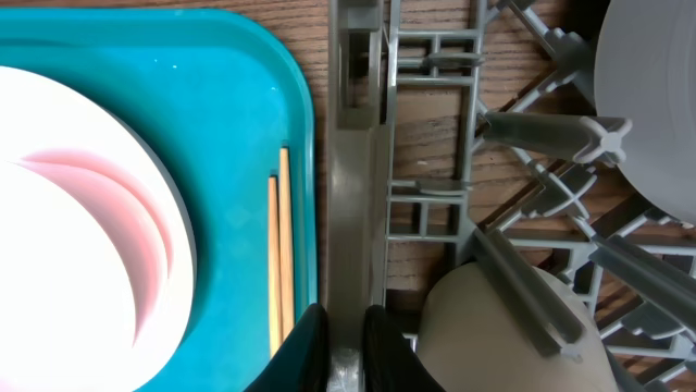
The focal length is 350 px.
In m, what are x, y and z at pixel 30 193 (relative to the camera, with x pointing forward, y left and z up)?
(0.139, 0.124, 0.001)

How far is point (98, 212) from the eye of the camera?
145 millimetres

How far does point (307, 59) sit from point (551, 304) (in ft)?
0.465

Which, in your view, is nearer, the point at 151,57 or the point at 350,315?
the point at 350,315

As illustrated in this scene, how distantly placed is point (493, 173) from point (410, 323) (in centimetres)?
8.7

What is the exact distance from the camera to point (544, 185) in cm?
15.8

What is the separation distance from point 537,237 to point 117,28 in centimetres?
22.3

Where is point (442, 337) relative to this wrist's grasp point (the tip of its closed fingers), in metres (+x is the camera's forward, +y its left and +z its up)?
(0.033, -0.036, -0.017)

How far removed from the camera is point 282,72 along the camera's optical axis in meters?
0.164

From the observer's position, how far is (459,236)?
168mm

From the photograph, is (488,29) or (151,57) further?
(151,57)

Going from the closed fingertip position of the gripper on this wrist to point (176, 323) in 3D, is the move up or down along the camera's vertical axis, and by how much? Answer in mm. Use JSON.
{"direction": "down", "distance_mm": 33}

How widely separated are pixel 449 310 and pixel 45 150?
0.667 ft

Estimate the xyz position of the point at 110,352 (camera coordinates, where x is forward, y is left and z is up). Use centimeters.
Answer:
(15.2, 10.2, -6.9)

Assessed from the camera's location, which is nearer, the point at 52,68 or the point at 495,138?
the point at 495,138

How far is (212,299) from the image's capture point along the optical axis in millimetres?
205

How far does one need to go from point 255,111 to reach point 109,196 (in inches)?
3.05

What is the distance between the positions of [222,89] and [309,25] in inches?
2.11

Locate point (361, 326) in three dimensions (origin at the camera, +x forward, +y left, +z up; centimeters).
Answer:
(8.3, -0.4, -3.1)

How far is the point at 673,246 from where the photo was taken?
15.8cm

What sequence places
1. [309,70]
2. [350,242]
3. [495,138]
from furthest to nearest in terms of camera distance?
[309,70] > [495,138] > [350,242]

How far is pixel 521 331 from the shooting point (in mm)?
113

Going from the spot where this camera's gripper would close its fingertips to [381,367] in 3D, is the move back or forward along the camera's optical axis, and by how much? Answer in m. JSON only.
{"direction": "back", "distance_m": 0.032}

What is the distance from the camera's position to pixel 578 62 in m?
0.143

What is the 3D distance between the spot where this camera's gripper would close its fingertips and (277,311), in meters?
0.109

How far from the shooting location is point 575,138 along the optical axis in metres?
0.095

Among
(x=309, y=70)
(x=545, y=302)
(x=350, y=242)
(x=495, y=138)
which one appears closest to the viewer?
(x=350, y=242)
